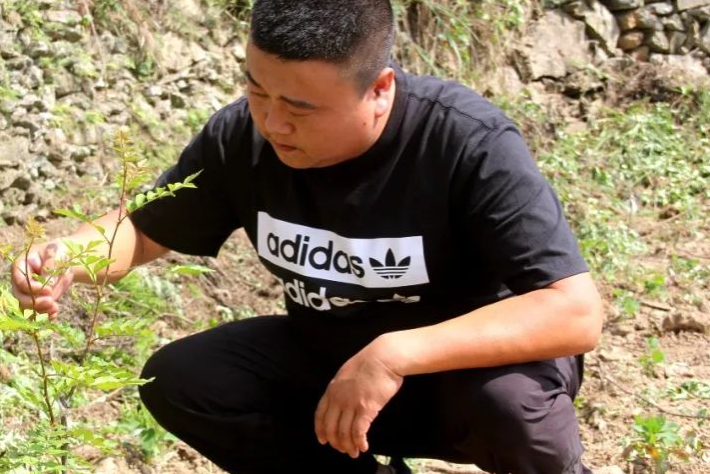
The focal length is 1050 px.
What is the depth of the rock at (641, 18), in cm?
880.5
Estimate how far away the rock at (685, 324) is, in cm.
523.4
